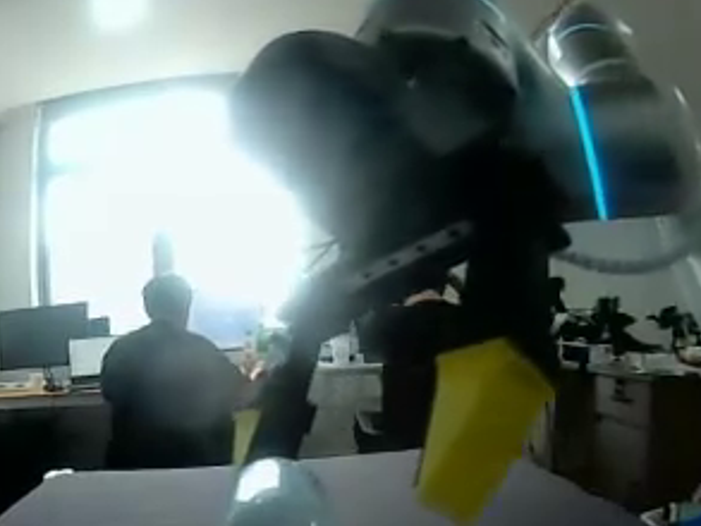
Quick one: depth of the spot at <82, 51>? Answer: 7.5 feet
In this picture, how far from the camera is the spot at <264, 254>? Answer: 9.2 feet
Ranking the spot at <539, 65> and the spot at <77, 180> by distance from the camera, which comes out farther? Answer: the spot at <77, 180>
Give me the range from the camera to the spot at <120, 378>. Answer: 4.6 feet
